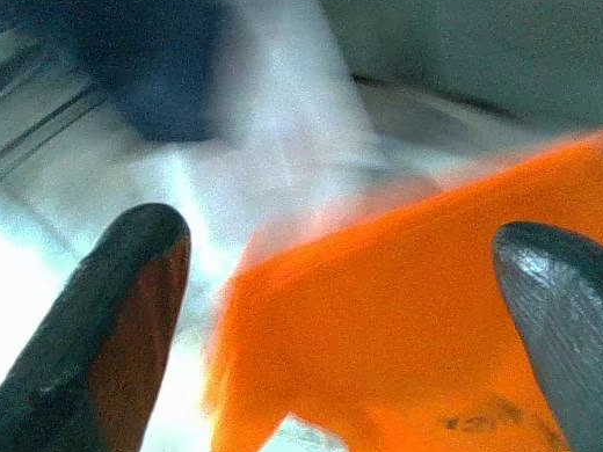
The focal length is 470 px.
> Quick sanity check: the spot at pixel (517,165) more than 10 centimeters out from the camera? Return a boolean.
true
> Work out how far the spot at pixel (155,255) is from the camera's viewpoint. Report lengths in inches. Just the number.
3.2
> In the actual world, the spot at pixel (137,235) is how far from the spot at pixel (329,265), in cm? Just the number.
9.6
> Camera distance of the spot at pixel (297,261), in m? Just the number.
0.175
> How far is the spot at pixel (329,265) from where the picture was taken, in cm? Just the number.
17.0
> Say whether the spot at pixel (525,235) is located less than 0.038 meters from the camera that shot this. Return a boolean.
false
